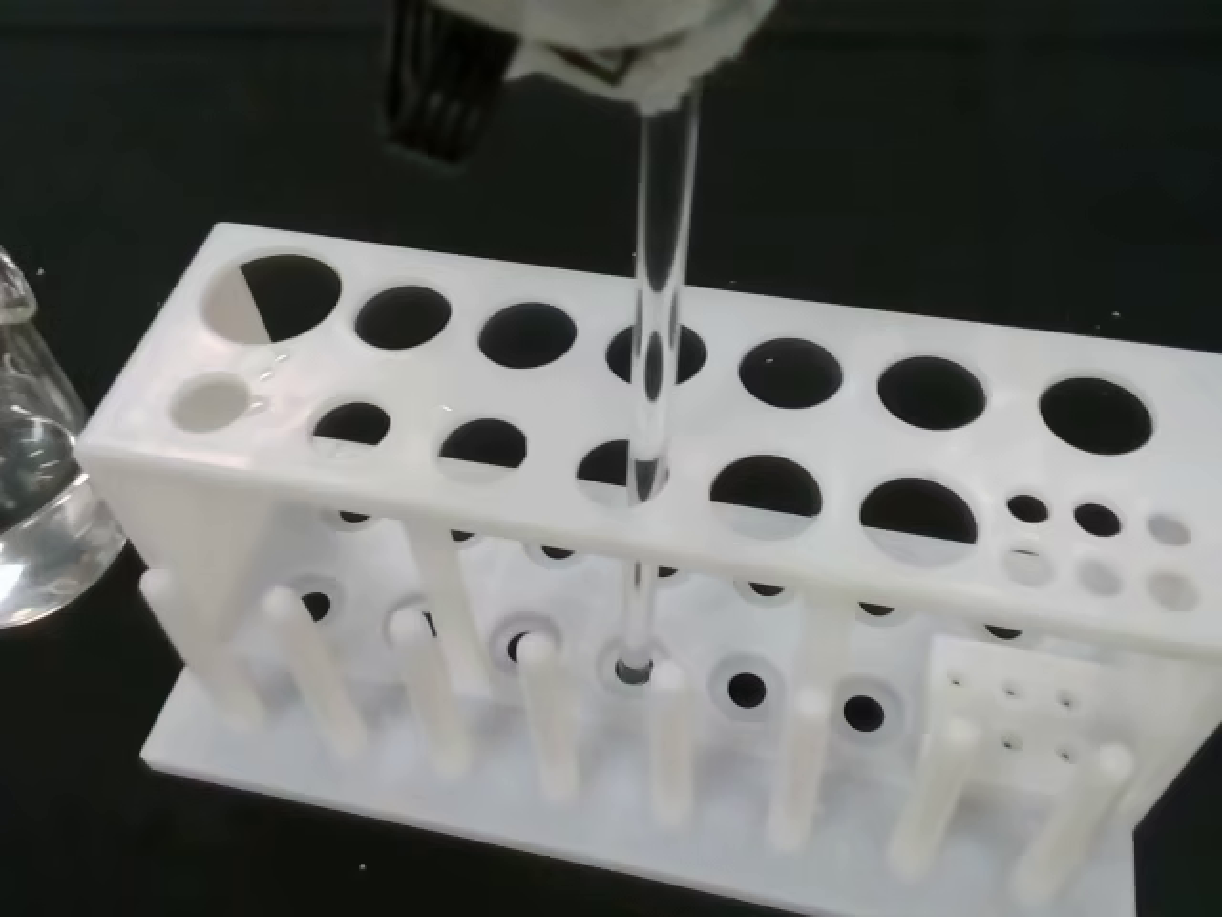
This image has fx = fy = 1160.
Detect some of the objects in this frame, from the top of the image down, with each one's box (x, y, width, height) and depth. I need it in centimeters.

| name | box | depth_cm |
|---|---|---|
| white test tube rack | [78, 224, 1144, 693] | 29.8 |
| clear glass flask | [0, 248, 126, 379] | 30.6 |

